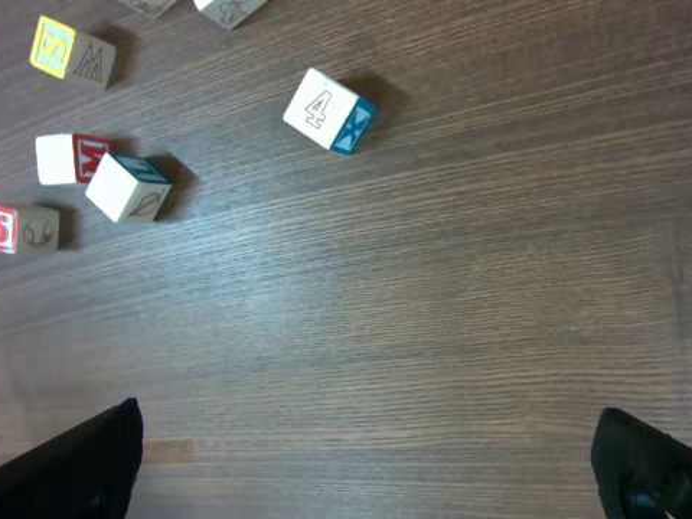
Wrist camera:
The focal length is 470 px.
Rotating the picture 90 degrees counterclockwise, which would sit farther right, the block at (329,113) or the cube at (20,225)?

The cube

Turn this photo 90° to the right: does the cube at (20,225) end up above or below the block at (329,113)?

Above

If the arm must stay on the far side of the block at (329,113) from the cube at (20,225), which side of the block at (329,113) should it be on, right or left?

Right

Rotating the picture 90 degrees counterclockwise, which would sit farther right, the block at (329,113) or the cube at (20,225)?

The cube

